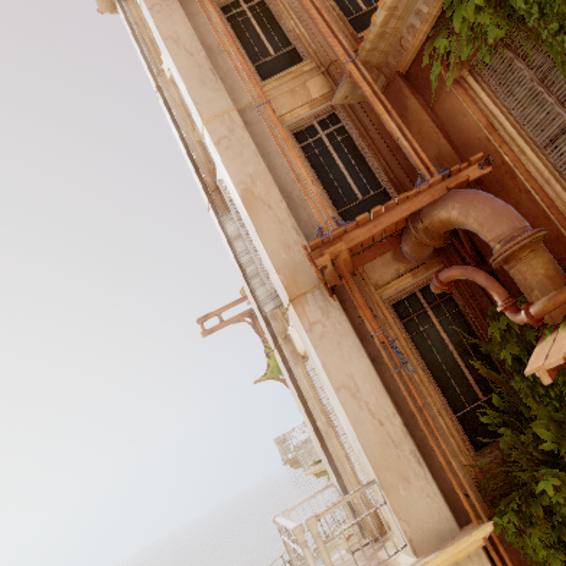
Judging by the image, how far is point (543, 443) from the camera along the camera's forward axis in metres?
5.76

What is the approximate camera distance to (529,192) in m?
5.62

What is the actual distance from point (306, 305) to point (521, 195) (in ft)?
11.7

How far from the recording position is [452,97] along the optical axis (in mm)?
6199

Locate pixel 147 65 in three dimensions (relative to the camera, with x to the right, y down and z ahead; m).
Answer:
(-3.66, -6.02, 12.61)

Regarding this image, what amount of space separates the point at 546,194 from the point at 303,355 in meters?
5.49

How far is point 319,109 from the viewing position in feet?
28.3

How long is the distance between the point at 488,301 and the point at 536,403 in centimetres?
163

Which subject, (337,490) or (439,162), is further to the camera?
(337,490)

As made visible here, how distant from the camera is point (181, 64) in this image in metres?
9.12

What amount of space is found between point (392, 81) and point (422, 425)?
5154 mm

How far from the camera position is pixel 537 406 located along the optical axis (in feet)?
19.3

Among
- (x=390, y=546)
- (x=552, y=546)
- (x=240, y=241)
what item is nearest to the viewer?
(x=552, y=546)

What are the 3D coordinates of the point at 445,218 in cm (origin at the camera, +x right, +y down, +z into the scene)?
(217, -86, 584)

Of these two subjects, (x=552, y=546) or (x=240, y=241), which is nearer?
(x=552, y=546)

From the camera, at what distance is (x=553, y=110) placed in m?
5.22

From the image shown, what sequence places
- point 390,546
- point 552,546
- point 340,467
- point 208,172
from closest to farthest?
point 552,546
point 390,546
point 340,467
point 208,172

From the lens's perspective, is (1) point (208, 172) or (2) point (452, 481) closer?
(2) point (452, 481)

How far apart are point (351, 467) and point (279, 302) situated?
340 cm

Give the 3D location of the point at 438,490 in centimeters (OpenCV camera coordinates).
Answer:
(213, 275, 642)

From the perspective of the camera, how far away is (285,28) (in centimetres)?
942

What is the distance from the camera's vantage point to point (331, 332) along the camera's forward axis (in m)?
7.23

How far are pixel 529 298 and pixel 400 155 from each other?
3698 mm
